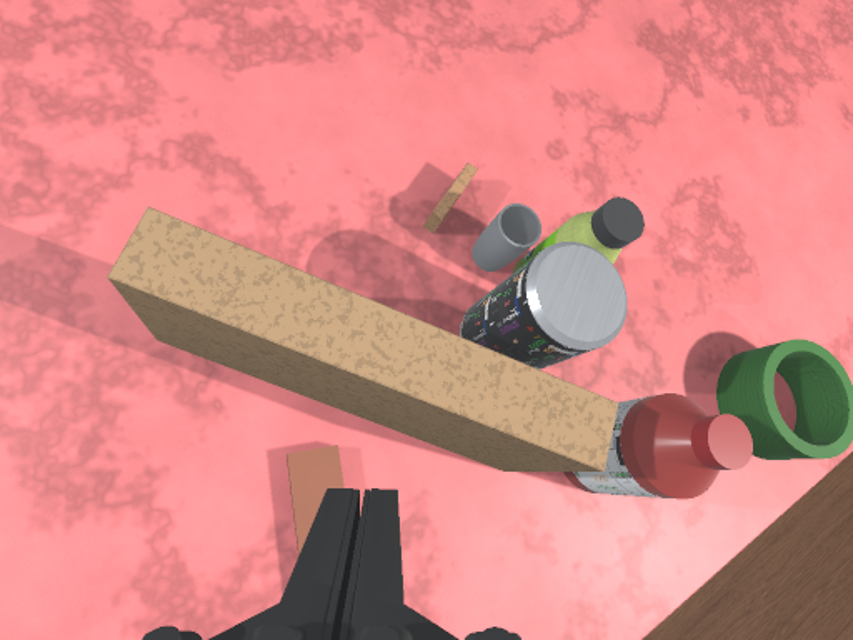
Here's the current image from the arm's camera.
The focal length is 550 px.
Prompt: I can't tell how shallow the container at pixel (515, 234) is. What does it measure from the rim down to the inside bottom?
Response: Approximately 6 centimeters

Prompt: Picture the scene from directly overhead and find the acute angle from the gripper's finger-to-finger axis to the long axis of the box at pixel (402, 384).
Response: Approximately 18°

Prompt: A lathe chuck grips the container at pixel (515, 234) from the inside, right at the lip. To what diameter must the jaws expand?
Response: Approximately 3 centimeters

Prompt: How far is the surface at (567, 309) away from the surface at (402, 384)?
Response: Approximately 11 centimeters

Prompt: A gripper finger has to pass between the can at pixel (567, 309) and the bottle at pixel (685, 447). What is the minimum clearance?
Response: Approximately 5 centimeters

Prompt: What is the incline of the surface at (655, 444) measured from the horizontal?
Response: Approximately 55°

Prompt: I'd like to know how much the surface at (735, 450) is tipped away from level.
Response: Approximately 0°

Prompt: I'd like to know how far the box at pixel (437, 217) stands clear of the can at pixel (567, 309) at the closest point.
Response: Approximately 6 centimeters

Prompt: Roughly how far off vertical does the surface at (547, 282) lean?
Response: Approximately 90°

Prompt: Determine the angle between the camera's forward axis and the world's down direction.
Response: Approximately 22°

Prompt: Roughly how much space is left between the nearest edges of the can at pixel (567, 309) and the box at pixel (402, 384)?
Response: Approximately 2 centimeters

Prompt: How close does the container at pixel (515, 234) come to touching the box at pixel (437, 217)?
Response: Approximately 3 centimeters

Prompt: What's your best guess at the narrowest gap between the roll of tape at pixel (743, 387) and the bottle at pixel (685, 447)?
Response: Approximately 10 centimeters

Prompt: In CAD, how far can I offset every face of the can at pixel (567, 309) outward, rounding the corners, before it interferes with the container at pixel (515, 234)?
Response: Approximately 2 centimeters

